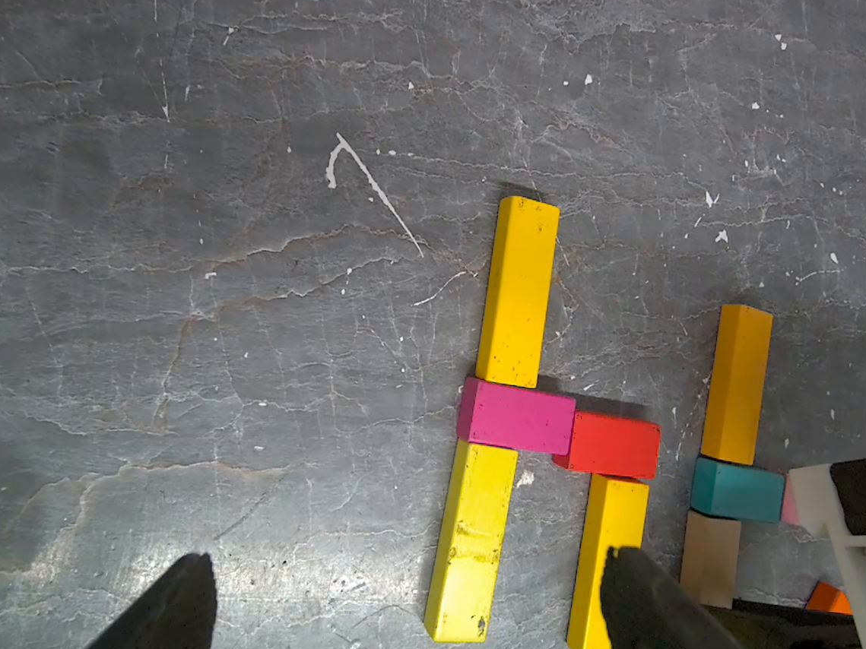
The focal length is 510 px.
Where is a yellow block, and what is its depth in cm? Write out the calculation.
Position in the image: (743, 338)
Opposite edges: (726, 461), (749, 307)
Size in the image = sqrt((749 - 726)^2 + (461 - 307)^2) = 156 px
Physical size: about 9.0 cm
Depth = focal length * physical size / size in the image = 510 * 9.0 / 156 = 29.4 cm
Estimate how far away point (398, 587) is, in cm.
25.2
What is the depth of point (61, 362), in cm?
20.7
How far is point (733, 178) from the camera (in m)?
0.335
